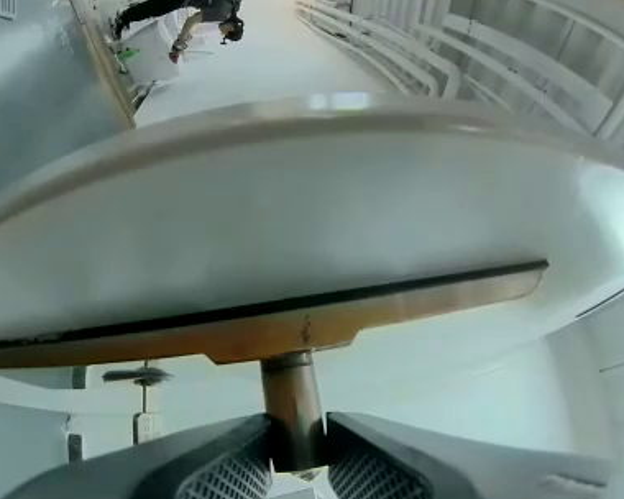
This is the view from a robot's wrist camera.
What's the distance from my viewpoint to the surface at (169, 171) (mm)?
64 mm
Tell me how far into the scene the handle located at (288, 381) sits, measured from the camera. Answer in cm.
9.7 cm
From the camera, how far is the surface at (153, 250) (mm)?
74 mm
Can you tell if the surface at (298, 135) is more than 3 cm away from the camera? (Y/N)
Y
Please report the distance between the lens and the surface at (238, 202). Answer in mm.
73 mm
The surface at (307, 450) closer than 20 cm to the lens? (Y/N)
Y
